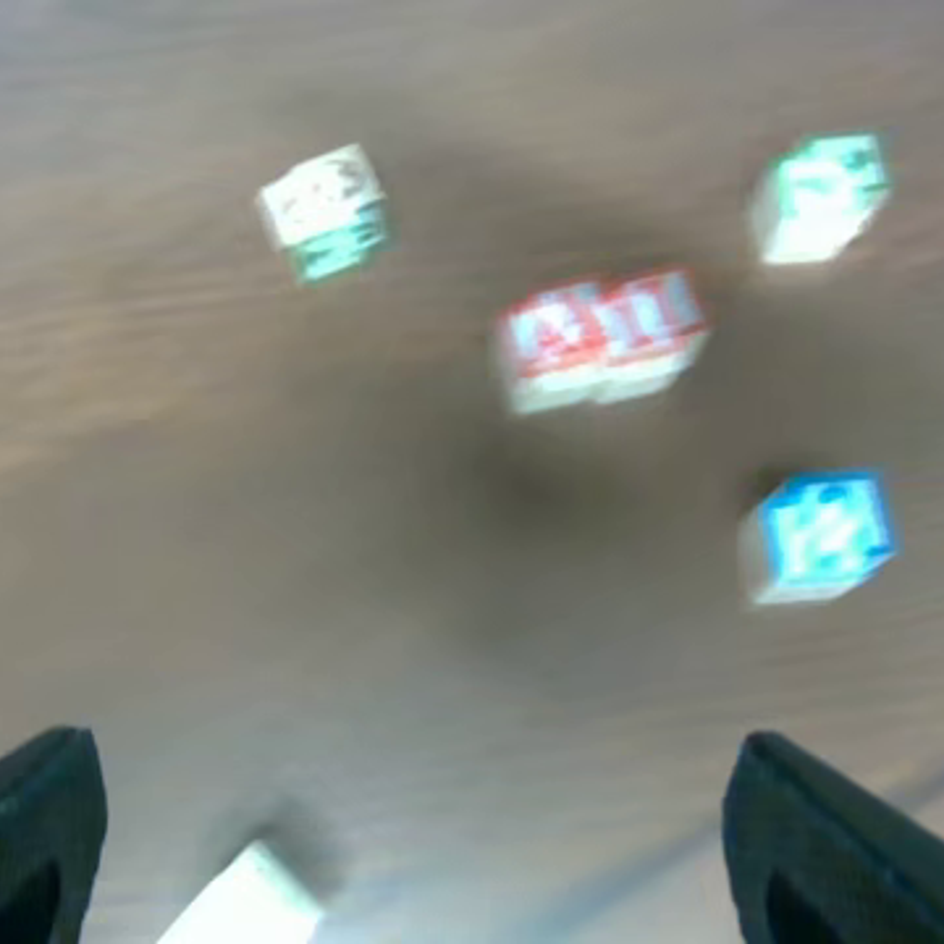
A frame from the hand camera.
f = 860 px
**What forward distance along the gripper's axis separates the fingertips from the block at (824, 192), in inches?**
10.2 in

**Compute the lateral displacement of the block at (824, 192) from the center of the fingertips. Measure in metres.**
Right 0.155 m

